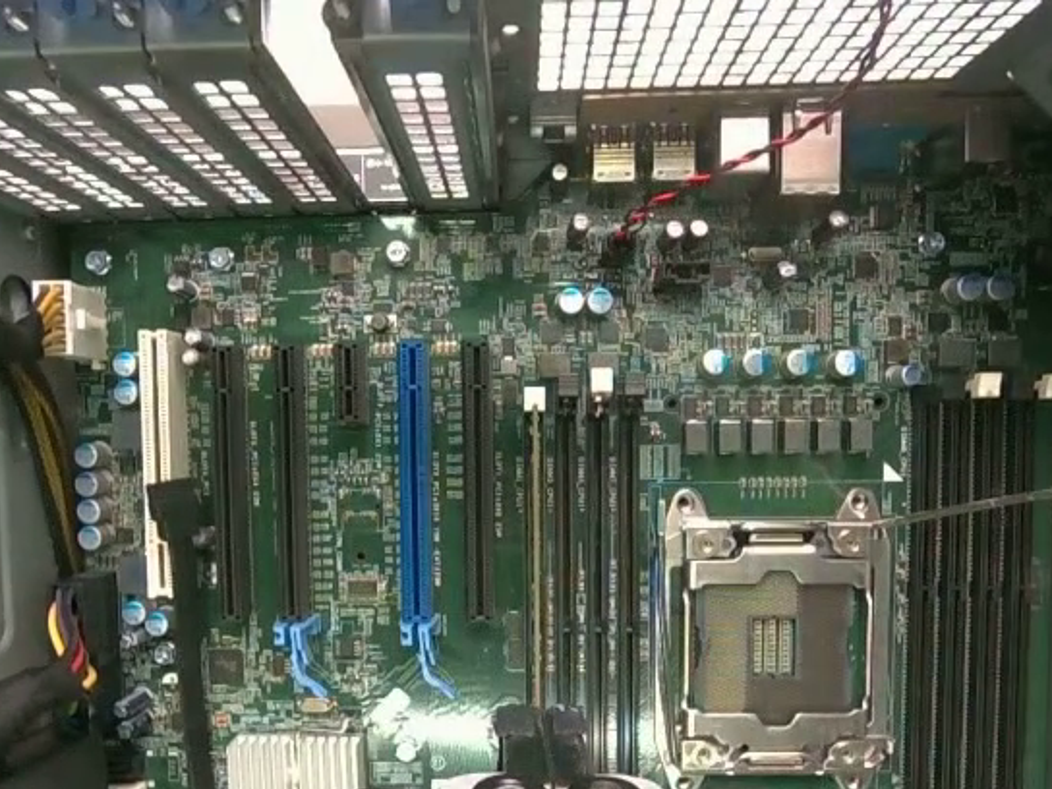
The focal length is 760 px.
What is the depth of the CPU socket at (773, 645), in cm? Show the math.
Real size ~ 8.3 cm
Edges: (773, 521), (773, 774)
Apparent size = 774 - 521 = 253 px
Depth = focal length * real size / apparent size = 760 * 8.3 / 253 = 24.9 cm
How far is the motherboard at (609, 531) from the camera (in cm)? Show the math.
Real size ~ 31.6 cm
Edges: (87, 547), (1051, 518)
Apparent size = sqrt((1051 - 87)**2 + (547 - 518)**2) = 964 px
Depth = focal length * real size / apparent size = 760 * 31.6 / 964 = 24.9 cm
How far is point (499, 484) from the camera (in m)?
0.25
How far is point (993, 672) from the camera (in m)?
0.24
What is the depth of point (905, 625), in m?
0.25
